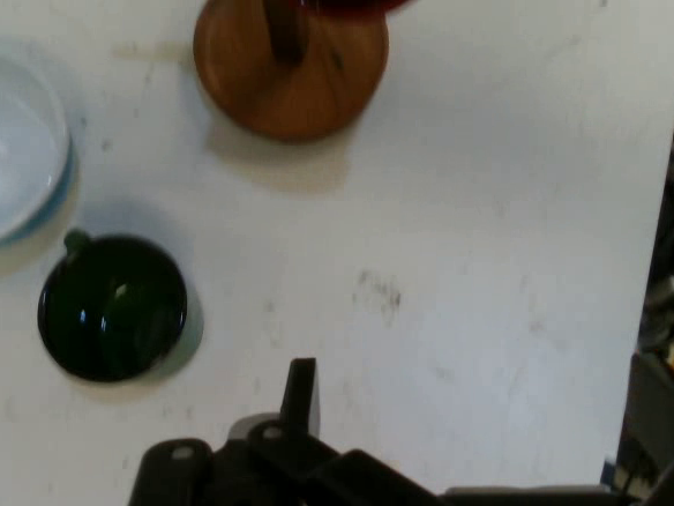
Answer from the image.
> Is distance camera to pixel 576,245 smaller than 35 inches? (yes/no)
yes
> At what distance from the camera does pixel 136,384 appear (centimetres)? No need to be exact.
Roughly 50 centimetres from the viewpoint.
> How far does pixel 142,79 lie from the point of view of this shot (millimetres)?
Around 553 millimetres.
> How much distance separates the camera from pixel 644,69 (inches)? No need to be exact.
21 inches or so.
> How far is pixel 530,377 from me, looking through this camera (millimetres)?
Its depth is about 485 millimetres.
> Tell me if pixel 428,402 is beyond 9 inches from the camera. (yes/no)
yes
